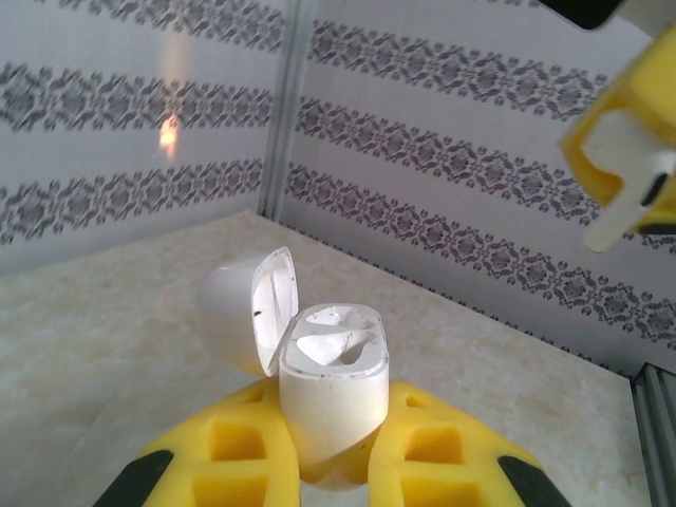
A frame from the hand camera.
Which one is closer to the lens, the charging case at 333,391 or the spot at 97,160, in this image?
charging case at 333,391

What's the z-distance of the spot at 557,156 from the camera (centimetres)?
61.6

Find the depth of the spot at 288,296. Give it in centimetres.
9.7

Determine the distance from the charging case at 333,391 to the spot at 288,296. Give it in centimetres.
3.4

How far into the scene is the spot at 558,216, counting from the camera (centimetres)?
63.7

